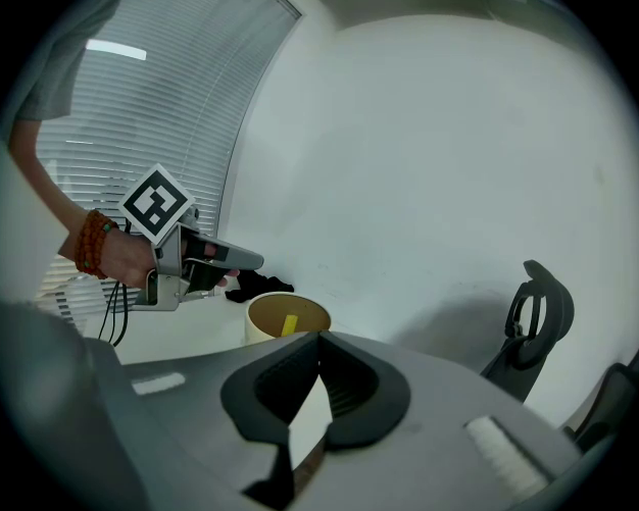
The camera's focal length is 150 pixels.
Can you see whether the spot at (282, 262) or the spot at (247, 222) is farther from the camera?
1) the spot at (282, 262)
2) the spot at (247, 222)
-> 1)
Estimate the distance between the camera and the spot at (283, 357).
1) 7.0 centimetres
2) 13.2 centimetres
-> 1)
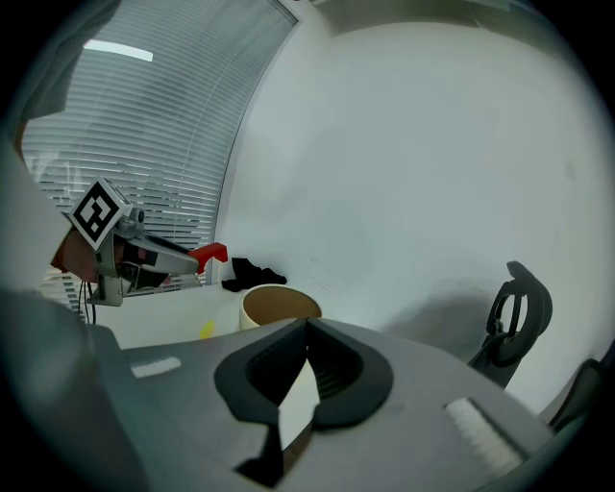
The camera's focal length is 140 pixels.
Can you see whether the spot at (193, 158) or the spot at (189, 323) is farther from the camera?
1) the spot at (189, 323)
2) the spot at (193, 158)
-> 2)
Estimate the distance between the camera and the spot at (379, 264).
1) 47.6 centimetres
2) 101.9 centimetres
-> 1)
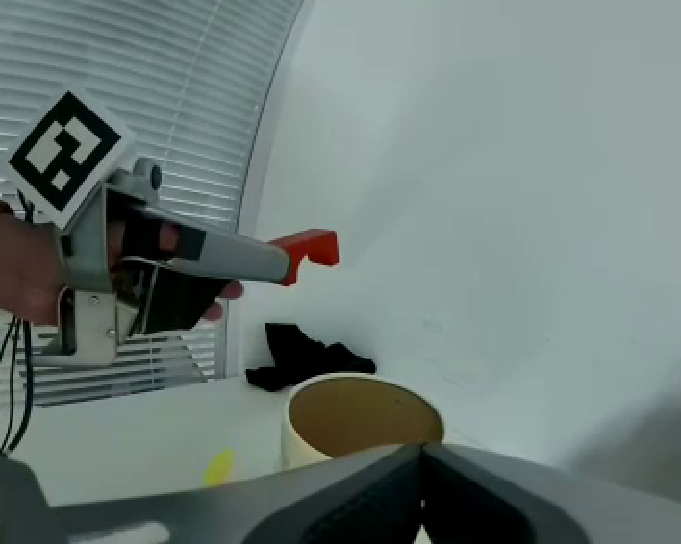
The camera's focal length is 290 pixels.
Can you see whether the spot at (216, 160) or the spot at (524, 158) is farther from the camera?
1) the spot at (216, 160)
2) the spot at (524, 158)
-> 1)
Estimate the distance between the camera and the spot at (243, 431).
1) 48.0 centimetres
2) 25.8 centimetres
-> 1)
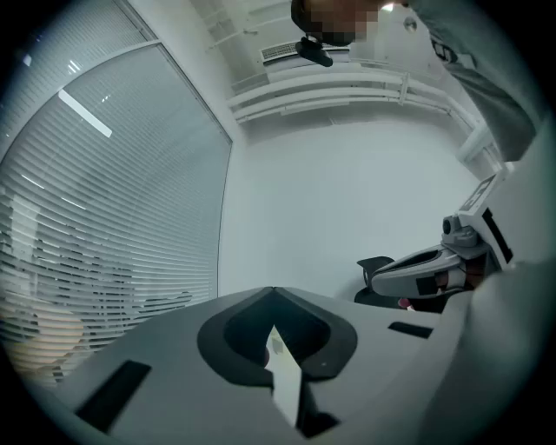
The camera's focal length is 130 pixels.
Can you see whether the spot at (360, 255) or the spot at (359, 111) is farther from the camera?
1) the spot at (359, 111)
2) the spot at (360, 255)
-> 1)
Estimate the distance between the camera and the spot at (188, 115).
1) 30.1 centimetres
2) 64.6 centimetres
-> 2)
